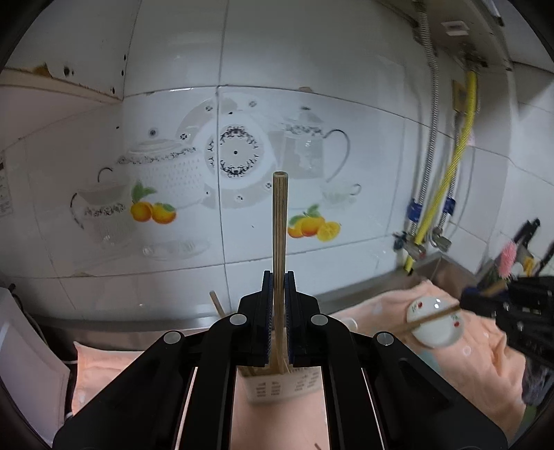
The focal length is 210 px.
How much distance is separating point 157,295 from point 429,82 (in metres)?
0.682

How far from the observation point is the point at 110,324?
0.272 metres

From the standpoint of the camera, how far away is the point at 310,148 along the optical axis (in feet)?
0.938

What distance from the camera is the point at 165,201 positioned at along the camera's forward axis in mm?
247

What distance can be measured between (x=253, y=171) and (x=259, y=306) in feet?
0.700

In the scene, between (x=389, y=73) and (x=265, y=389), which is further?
(x=389, y=73)

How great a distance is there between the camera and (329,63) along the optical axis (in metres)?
0.239

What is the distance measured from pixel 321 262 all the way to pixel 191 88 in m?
0.347

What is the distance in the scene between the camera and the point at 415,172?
0.378 m

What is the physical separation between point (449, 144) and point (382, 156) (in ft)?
0.916

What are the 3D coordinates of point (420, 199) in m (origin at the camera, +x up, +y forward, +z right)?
(0.050, 0.365, 0.290)

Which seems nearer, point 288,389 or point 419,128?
point 288,389

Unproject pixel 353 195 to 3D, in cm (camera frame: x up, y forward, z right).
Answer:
(4.8, 34.4, 12.6)

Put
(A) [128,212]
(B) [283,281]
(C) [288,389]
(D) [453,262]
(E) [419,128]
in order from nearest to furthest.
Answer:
(B) [283,281]
(A) [128,212]
(C) [288,389]
(E) [419,128]
(D) [453,262]

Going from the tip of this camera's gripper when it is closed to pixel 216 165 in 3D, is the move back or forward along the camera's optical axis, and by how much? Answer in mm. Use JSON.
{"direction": "forward", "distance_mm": 122}

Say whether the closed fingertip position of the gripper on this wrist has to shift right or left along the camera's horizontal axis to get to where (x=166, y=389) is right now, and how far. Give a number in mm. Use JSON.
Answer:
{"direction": "left", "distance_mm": 34}

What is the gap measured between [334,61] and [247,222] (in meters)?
0.275

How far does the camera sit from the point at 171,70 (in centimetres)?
18.3

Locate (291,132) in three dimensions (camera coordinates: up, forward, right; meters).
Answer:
(0.122, 0.267, 0.016)

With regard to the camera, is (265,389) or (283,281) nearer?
(283,281)

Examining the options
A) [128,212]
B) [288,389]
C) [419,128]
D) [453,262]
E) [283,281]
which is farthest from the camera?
[453,262]

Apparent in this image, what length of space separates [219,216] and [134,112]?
0.182 metres

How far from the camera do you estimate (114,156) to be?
0.198 metres

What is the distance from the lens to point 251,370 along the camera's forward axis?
224mm

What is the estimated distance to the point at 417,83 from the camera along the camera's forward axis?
0.970 feet

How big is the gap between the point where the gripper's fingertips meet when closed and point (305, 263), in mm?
244

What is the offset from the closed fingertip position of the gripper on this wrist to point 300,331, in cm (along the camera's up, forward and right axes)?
(-0.7, -5.5, 0.9)
